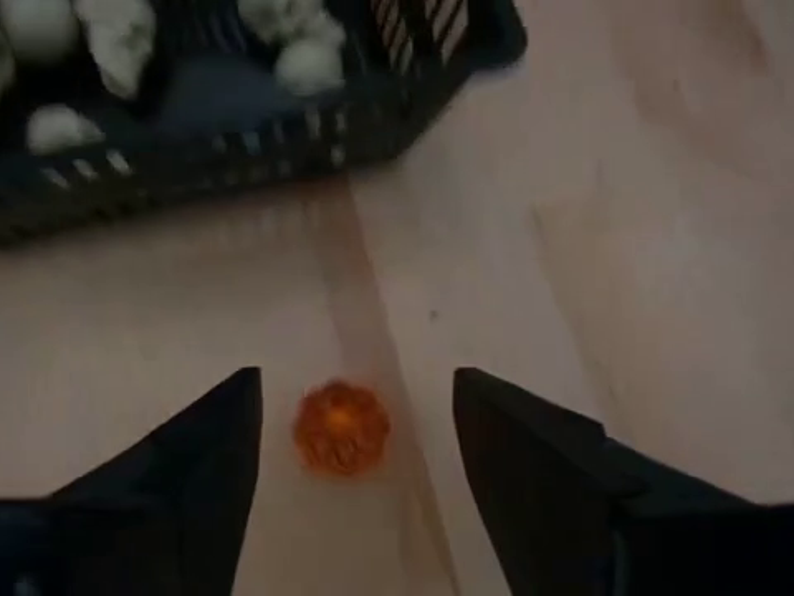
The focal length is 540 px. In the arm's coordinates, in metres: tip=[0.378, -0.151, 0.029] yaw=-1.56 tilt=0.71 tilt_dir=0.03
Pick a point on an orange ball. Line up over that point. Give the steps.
Orange ball: at (341, 431)
Spot straight below the gripper: (363, 417)
Offset right in the image ≈ -0.006 m
Offset up in the image ≈ -0.004 m
Image right, in the arm's axes = (cos(yaw), sin(yaw)) = (cos(-1.56), sin(-1.56)) = (0.011, -1.000)
Image up, in the arm's axes = (-sin(yaw), cos(yaw)) = (1.000, 0.011)
Move = offset right * image right + offset up * image up = -0.006 * (0.011, -1.000) + (-0.004) * (1.000, 0.011) = (-0.004, 0.006) m
New position = tip + move = (0.378, -0.151) + (-0.004, 0.006) = (0.374, -0.145) m
Length of the move = sqrt((-0.004)^2 + 0.006^2) = 0.007 m
Lined up already (within 0.02 m)? 0.007 < 0.02, so yes
